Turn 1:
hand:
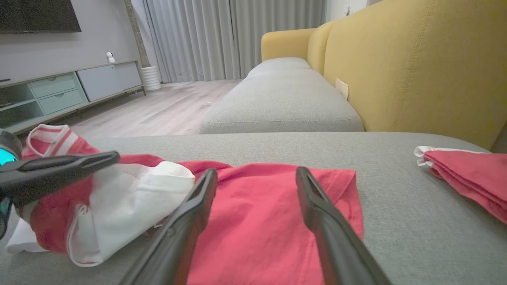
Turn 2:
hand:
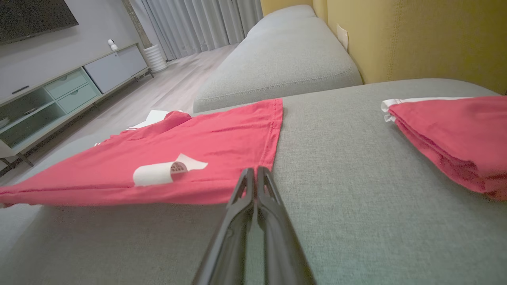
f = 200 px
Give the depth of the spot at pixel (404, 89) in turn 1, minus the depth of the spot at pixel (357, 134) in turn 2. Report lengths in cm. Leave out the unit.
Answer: 21.7
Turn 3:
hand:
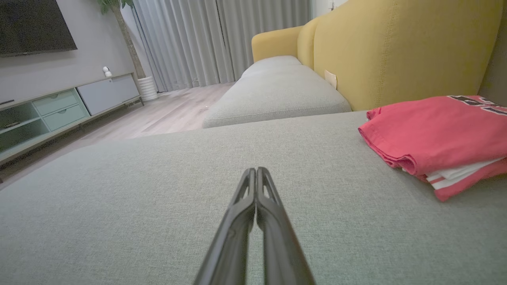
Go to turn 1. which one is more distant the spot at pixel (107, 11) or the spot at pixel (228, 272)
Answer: spot at pixel (107, 11)
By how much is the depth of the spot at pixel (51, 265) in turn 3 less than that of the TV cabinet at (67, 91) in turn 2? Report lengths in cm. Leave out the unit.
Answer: 157.5
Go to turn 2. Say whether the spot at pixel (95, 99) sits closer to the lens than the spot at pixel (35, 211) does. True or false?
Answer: false
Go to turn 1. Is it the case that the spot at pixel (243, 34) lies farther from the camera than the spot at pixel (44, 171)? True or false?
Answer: true
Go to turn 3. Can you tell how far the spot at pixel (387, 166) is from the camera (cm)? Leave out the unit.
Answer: 25.4
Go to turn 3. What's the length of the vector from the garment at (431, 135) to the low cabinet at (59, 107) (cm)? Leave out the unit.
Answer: 262.0
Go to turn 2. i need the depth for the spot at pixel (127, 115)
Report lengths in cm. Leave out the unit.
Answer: 183.0
